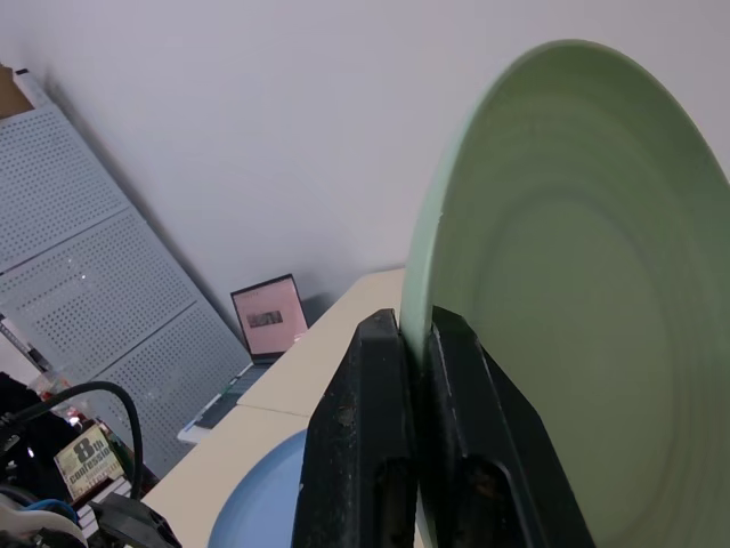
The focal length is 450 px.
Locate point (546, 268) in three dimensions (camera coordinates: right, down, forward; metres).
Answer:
(0.059, -0.002, 0.142)

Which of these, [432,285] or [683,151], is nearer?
[432,285]

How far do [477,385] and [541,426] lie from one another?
0.035 ft

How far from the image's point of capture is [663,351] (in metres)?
0.166

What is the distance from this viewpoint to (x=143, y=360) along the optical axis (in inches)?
48.69

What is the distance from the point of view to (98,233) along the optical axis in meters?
1.222

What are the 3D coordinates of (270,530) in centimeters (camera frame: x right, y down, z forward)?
(-8.7, 25.2, 44.0)

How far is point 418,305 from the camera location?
0.269 feet

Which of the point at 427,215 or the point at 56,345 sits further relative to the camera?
the point at 56,345

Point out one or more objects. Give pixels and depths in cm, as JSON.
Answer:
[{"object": "green plate", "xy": [583, 297], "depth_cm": 15.2}, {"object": "blue plate", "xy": [268, 502], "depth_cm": 47.6}]

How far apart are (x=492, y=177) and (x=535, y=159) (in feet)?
0.076

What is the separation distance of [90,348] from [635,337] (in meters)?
1.302

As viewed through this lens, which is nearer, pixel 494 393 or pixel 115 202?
pixel 494 393

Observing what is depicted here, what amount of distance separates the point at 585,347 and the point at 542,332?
2.4 centimetres

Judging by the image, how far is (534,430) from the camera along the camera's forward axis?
6.5 centimetres

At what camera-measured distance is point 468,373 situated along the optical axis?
71 mm

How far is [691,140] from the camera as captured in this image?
0.167 metres

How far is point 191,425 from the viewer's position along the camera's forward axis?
105.5 centimetres
